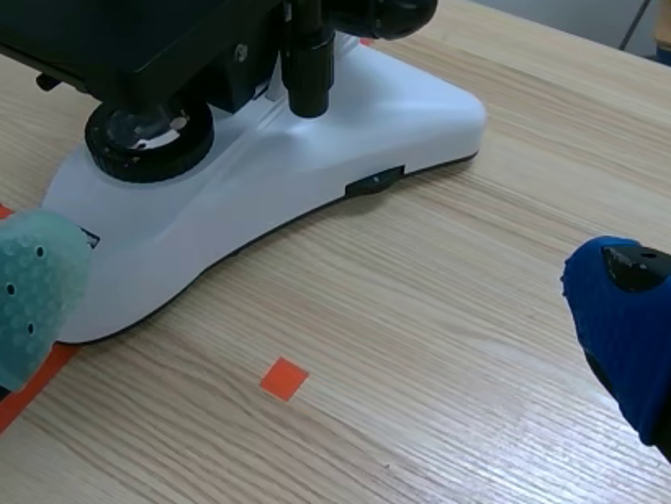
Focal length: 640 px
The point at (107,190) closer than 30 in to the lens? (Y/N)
Y
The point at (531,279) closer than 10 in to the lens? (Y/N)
N
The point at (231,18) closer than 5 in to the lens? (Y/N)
N
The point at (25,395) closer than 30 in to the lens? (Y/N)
Y
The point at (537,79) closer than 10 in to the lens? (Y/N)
N
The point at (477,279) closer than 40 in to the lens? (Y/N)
Y
